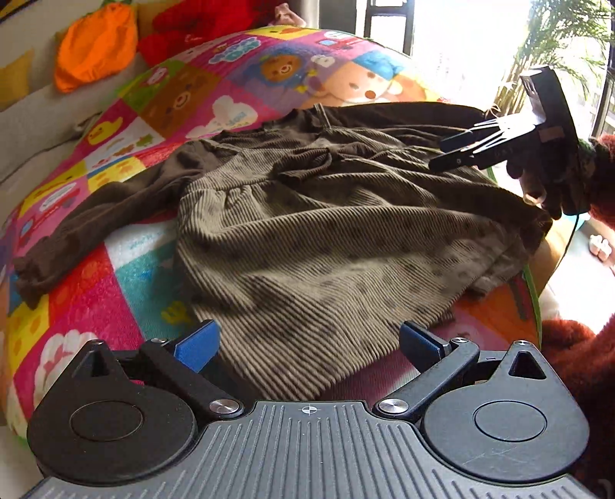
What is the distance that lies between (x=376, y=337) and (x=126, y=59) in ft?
3.907

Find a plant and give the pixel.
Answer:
[557,38]

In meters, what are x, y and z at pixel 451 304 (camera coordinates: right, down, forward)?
(0.107, 0.038, 0.196)

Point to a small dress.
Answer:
(327, 249)

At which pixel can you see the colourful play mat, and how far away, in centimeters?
[230,76], 53.8 centimeters

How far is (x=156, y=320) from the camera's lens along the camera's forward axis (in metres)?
0.193

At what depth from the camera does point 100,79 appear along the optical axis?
70.2 centimetres

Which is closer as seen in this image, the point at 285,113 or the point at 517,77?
the point at 285,113

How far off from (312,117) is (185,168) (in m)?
0.231

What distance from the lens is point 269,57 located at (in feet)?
1.738

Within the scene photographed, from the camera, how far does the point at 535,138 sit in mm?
203

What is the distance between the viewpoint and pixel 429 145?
0.394 metres

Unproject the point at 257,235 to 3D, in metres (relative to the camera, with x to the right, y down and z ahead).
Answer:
(-0.039, -0.014, 0.218)

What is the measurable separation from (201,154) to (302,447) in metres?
0.395

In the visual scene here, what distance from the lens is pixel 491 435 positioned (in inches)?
1.79

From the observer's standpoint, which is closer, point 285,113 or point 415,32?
point 285,113

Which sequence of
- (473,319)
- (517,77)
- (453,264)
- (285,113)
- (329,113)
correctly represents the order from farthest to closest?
1. (517,77)
2. (285,113)
3. (329,113)
4. (453,264)
5. (473,319)

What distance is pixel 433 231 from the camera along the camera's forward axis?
23.7cm

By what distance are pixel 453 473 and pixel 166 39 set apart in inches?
47.62

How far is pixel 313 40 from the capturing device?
0.557 m
